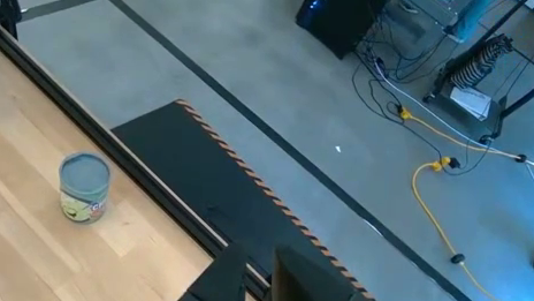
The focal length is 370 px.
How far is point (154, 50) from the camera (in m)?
2.03
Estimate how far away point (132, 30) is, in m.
2.04
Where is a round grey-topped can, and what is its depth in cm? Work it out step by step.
Position in the image: (84, 168)
Edges: (84, 152), (84, 223)
Apparent size = 223 - 152 = 71 px
Real size: about 9.8 cm
Distance = focal length * real size / apparent size = 370 * 9.8 / 71 = 51.1 cm
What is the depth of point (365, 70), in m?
2.68
